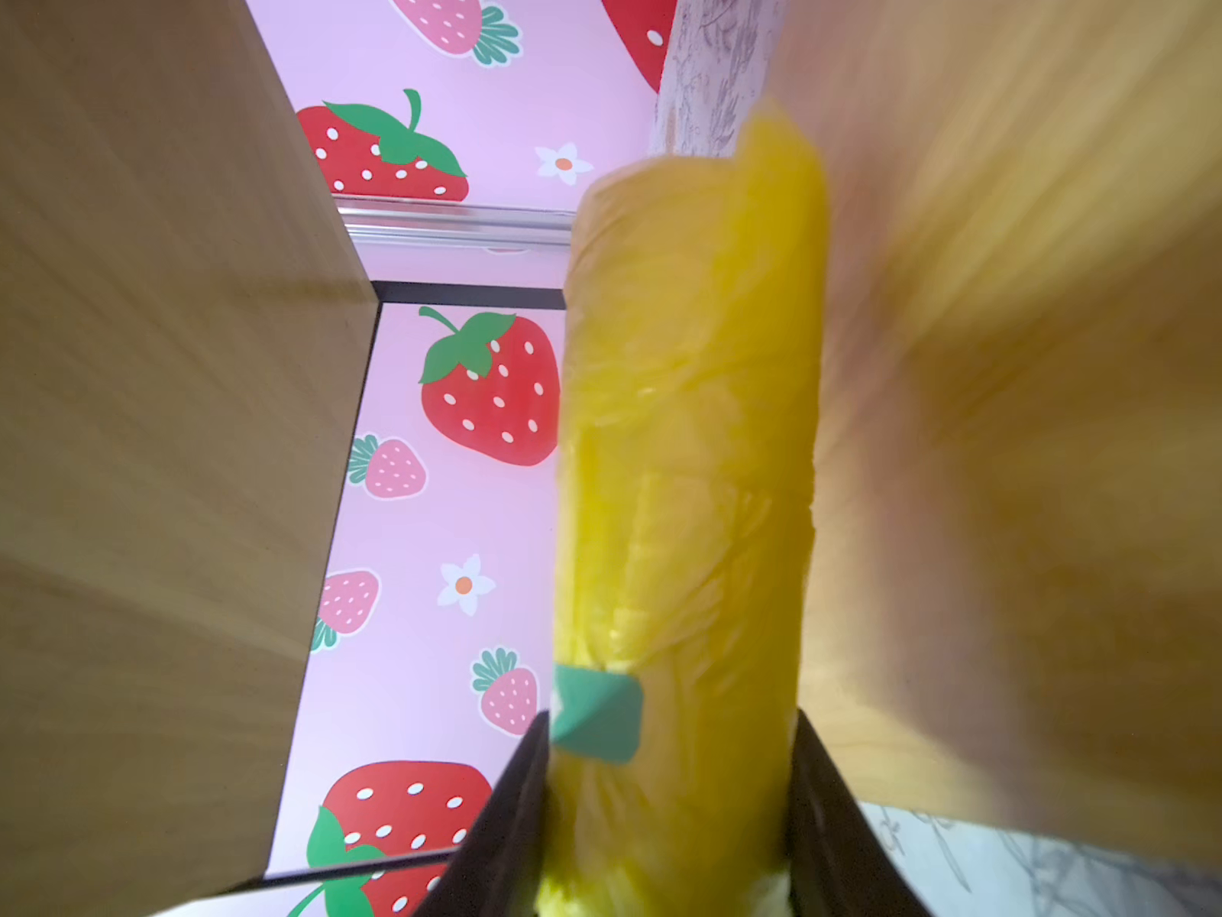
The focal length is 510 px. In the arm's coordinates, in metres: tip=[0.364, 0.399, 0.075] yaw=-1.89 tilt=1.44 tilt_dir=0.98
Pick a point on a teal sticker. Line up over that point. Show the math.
Teal sticker: at (600, 698)
Going straight down, the gripper lands at: (667, 742)
Gap right in the picture ≈ 0.017 m (measured in the arm's xy plane; from this camera angle, the point appears left of the landing spot)
Gap up in the picture ≈ 0.022 m
Picture right, in the arm's axes = (cos(yaw), sin(yaw)) = (cos(-1.89), sin(-1.89)) = (-0.314, -0.949)
Picture up, in the arm's axes = (-sin(yaw), cos(yaw)) = (0.949, -0.314)
Move = gap right * picture right + gap up * picture up = 0.017 * (-0.314, -0.949) + 0.022 * (0.949, -0.314) = (0.016, -0.023) m
Goal = tip + move = (0.364, 0.399) + (0.016, -0.023) = (0.380, 0.376) m
Distance to move = sqrt(0.016^2 + (-0.023)^2) = 0.028 m
Lined up to begin with (within 0.02 m)? 0.028 >= 0.02, so no
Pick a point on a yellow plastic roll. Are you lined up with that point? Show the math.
Yellow plastic roll: at (697, 269)
Going straight down, the gripper lands at: (667, 742)
Gap right in the picture ≈ 0.005 m
Gap up in the picture ≈ 0.077 m
Picture right, in the arm's axes = (cos(yaw), sin(yaw)) = (cos(-1.89), sin(-1.89)) = (-0.314, -0.949)
Picture up, in the arm's axes = (-sin(yaw), cos(yaw)) = (0.949, -0.314)
Move = gap right * picture right + gap up * picture up = 0.005 * (-0.314, -0.949) + 0.077 * (0.949, -0.314) = (0.072, -0.029) m
Goal = tip + move = (0.364, 0.399) + (0.072, -0.029) = (0.436, 0.370) m
Distance to move = sqrt(0.072^2 + (-0.029)^2) = 0.078 m
Lined up (within 0.02 m)? 0.078 >= 0.02, so no
